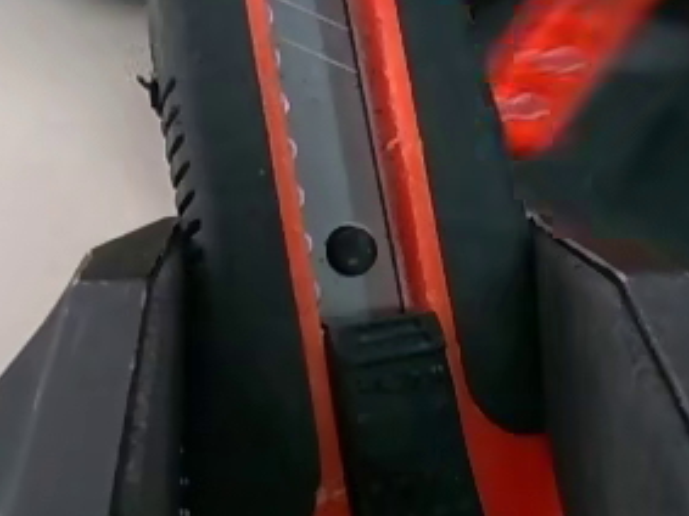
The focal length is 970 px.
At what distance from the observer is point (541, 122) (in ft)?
0.662

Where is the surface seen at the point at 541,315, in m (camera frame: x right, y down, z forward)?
(0.017, 0.005, 0.087)

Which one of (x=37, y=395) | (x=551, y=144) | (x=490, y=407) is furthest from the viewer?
(x=551, y=144)

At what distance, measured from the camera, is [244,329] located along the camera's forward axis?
8.2cm

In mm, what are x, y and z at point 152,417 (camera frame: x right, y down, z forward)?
(-13, 11, 66)

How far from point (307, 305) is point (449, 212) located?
0.052 ft

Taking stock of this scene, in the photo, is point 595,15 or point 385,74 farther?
point 595,15

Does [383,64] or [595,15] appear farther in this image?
[595,15]

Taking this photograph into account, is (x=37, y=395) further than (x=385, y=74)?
No

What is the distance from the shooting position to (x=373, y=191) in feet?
0.296

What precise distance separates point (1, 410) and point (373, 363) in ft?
0.102

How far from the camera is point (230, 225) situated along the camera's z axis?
0.276 feet

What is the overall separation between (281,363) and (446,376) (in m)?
0.014

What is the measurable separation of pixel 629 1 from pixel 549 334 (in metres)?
0.149

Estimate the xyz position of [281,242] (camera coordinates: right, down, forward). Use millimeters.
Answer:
(-6, -1, 85)

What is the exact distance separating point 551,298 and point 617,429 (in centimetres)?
1.6

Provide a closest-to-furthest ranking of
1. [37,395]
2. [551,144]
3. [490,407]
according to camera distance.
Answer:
1. [37,395]
2. [490,407]
3. [551,144]

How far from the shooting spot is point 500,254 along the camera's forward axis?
8.9 centimetres

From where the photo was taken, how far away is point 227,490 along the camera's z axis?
0.263 feet

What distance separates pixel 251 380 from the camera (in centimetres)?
8.1

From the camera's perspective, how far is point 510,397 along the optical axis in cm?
8.6

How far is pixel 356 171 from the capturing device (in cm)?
9.0
